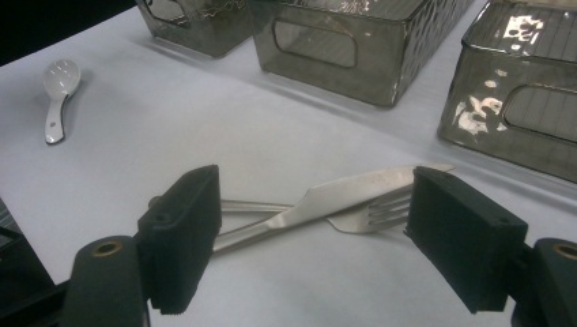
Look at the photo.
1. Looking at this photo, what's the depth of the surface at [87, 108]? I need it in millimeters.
It's about 317 mm away.
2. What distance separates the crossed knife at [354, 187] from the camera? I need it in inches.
8.0 in, roughly.
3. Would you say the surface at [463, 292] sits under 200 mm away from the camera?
yep
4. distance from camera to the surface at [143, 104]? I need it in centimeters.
Close to 30.9 cm.
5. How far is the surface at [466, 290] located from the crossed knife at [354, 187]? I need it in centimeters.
It comes to 12.7 cm.
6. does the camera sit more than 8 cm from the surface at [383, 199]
yep
